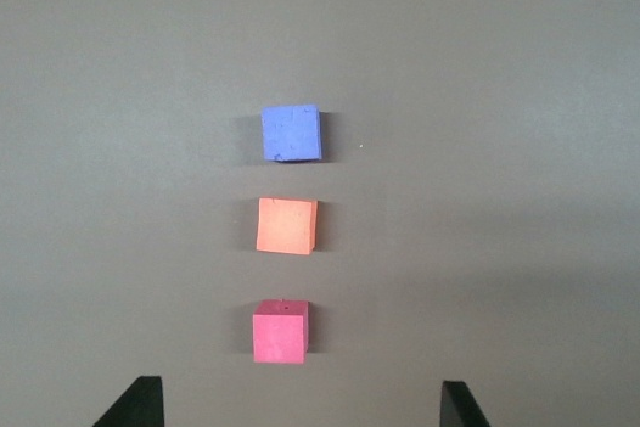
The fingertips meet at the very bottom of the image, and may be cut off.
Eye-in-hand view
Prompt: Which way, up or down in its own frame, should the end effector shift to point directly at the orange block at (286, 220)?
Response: up

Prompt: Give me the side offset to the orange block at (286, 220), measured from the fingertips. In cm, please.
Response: 4.2 cm to the left

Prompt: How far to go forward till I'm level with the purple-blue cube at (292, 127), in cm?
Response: 37.2 cm

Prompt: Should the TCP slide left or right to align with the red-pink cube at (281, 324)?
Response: left

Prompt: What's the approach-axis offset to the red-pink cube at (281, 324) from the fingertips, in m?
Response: 0.382 m

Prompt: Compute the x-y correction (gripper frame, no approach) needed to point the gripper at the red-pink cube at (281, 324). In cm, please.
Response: 5.0 cm to the left, then 8.3 cm down

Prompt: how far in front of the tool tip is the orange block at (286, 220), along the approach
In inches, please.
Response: 14.7 in

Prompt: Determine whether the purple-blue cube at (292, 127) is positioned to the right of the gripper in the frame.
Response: no

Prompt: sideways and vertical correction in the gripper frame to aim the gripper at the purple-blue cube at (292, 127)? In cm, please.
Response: 3.4 cm to the left, then 14.3 cm up

